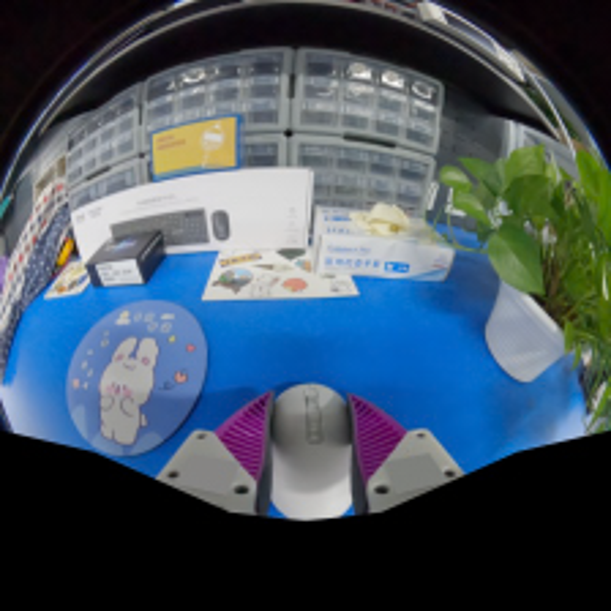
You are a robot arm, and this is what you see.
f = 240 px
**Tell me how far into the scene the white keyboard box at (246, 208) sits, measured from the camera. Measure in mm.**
343 mm

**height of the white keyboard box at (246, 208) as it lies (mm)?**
131 mm

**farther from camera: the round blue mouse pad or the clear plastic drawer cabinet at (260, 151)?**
the clear plastic drawer cabinet

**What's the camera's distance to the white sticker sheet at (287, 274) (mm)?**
344 mm

